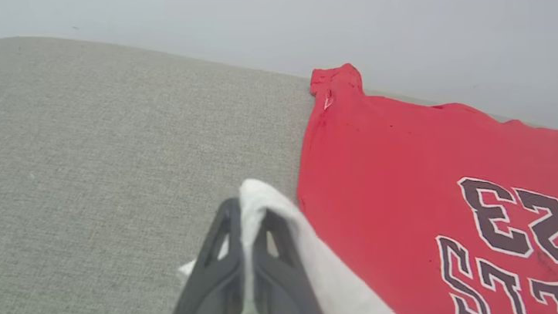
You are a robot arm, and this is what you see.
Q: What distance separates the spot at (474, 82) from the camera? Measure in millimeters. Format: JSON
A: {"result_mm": 653}
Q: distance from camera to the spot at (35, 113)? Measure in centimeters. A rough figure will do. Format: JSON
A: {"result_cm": 31}
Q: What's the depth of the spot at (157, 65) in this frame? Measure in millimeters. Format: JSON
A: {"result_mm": 429}
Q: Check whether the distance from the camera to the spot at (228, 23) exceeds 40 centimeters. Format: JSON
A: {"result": true}
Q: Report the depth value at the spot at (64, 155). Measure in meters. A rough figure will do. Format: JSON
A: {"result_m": 0.27}
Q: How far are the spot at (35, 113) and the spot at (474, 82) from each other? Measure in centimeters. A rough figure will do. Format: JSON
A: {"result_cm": 64}
